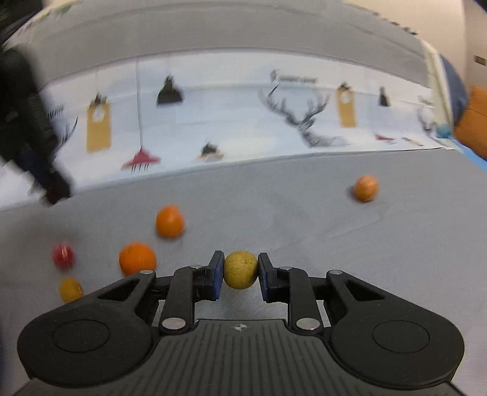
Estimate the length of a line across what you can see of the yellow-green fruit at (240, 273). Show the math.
True size ~ 2.2 cm
Edges: (240, 251), (240, 289)
Size in the image = 289 - 251 = 38 px
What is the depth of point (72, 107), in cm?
37.1
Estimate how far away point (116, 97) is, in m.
0.40
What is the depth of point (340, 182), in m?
0.34
